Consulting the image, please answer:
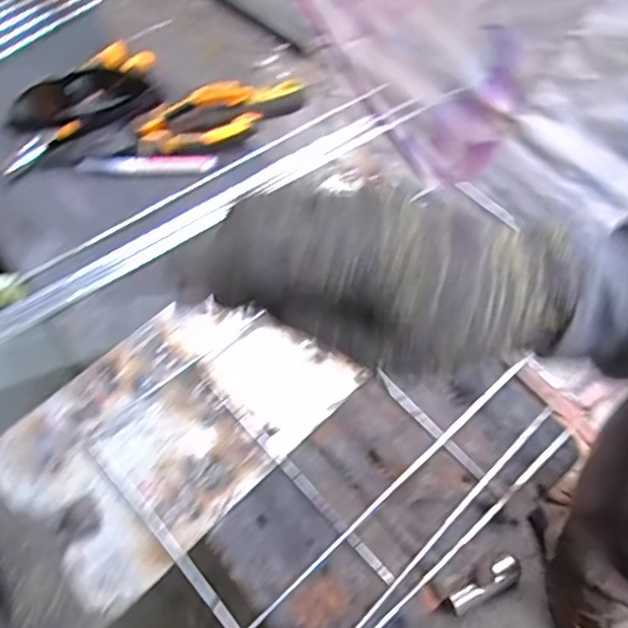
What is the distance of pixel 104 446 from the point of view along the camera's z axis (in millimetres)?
440

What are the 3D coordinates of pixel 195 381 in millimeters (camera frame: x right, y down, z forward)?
(-91, 52, 475)

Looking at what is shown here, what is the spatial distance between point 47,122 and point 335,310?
0.463m

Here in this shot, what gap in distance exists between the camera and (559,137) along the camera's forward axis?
0.793 meters

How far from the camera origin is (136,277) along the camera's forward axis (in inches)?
20.58

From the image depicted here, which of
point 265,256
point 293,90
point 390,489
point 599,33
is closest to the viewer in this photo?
point 265,256

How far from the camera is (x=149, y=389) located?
18.46 inches

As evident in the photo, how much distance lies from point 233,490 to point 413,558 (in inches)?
5.11

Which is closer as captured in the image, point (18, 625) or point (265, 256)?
point (265, 256)

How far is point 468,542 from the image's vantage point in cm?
41.3

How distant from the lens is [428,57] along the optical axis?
98.6cm

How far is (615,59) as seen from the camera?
73.5 cm

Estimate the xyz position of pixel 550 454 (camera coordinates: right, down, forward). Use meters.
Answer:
(0.169, 0.100, 0.441)

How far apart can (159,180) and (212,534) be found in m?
0.317

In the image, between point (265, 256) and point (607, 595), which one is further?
point (607, 595)

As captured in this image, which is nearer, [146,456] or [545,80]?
[146,456]

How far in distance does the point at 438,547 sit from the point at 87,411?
0.271 metres

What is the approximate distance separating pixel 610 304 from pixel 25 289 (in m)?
0.442

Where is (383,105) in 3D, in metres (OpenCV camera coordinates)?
(0.116, -0.347, 1.029)

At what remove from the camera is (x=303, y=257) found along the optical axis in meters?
0.227

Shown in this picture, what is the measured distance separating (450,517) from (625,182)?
1.751 feet

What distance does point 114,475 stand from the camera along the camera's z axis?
16.89 inches

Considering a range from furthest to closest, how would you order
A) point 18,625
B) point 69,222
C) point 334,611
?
point 69,222 > point 334,611 > point 18,625
